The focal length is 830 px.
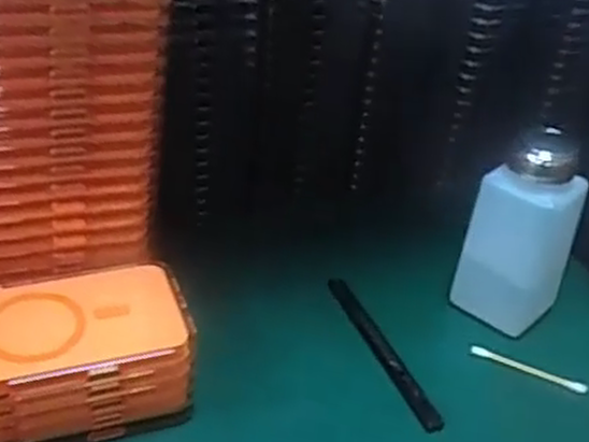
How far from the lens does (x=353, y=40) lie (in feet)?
1.978

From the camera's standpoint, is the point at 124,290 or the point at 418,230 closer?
the point at 124,290

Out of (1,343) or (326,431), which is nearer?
(1,343)

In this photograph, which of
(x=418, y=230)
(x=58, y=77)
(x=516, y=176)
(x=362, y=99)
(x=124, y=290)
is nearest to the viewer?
(x=58, y=77)

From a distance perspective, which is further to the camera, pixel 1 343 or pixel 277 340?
pixel 277 340

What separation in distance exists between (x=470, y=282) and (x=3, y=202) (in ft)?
0.996

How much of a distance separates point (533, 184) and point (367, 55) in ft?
0.532

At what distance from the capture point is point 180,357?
1.492ft

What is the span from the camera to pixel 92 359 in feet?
1.406

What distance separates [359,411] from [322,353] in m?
0.042

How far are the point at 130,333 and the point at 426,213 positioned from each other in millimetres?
318

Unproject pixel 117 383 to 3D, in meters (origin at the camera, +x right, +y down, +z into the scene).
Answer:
(-0.094, 0.087, 0.438)

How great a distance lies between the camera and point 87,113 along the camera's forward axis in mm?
444

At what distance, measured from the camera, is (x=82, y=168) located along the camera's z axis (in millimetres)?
461

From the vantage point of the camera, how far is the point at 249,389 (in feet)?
1.604

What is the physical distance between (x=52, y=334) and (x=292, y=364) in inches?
5.78

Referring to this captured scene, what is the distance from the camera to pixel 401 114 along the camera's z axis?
64.6cm

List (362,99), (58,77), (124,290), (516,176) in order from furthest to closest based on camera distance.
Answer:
(362,99), (516,176), (124,290), (58,77)

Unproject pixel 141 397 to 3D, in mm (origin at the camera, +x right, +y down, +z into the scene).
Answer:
(-83, 95, 445)

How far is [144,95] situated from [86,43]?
47 mm

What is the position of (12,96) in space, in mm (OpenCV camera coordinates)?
(-173, -76, 497)

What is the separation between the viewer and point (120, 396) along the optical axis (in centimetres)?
44.0

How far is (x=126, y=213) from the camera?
48.7 centimetres
